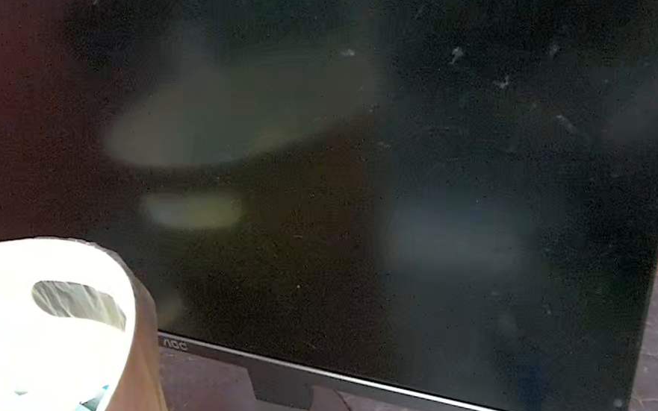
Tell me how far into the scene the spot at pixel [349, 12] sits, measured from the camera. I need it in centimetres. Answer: 23.2
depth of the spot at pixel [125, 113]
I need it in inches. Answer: 12.1
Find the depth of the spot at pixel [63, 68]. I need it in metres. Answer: 0.306
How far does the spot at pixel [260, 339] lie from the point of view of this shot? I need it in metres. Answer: 0.368
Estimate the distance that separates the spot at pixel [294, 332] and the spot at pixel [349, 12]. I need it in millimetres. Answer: 208
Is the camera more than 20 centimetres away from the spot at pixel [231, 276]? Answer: Yes.
